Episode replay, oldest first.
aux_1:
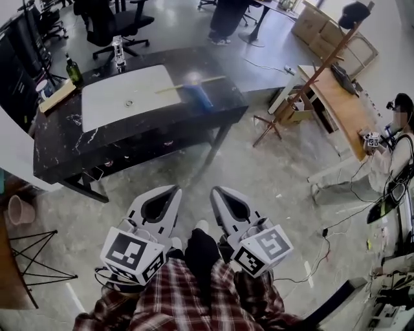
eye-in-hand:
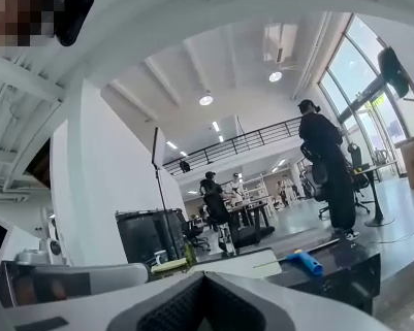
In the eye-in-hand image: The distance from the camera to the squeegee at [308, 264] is 1.2 ft.
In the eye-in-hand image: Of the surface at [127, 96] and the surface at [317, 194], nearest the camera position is the surface at [317, 194].
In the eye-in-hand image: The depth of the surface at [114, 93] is 18.2 ft.
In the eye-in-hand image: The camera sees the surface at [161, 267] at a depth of 2.5 ft.
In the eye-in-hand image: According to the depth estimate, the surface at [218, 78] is 20.2 ft from the camera.
